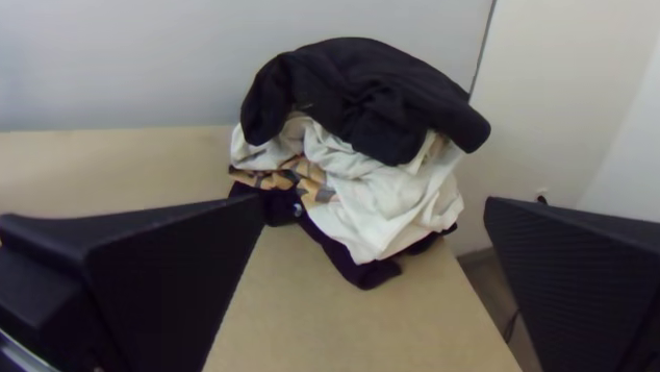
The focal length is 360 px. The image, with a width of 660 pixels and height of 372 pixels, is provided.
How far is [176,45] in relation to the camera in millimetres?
554

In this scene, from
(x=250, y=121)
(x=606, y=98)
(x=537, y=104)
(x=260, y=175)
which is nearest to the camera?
(x=250, y=121)

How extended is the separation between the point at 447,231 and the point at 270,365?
0.27 meters

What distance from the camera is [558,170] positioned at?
3.808 feet

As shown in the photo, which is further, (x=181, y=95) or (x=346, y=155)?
(x=181, y=95)

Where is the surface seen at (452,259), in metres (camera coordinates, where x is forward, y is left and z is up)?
(0.442, -0.155, -0.101)

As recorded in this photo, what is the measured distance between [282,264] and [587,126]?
1.19 metres

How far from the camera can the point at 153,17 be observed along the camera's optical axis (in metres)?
0.51

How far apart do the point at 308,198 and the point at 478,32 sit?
0.56 metres

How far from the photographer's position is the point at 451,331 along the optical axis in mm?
366

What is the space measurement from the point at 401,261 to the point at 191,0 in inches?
20.38

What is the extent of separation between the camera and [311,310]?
38.2cm

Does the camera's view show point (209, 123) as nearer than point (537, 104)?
Yes

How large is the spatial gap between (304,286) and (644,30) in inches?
53.21

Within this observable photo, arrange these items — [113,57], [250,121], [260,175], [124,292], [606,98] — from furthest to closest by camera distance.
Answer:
[606,98], [113,57], [260,175], [250,121], [124,292]

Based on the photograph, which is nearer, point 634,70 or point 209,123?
point 209,123

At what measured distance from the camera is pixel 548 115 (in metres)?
0.93

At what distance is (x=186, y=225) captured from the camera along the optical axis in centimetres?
7.2

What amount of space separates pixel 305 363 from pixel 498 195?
3.273ft

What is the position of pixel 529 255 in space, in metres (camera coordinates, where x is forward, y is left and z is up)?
(0.078, -0.048, -0.019)

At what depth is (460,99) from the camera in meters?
0.38

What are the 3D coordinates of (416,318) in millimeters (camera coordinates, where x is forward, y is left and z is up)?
(380, -92, -154)

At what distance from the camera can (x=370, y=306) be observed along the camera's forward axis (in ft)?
1.28
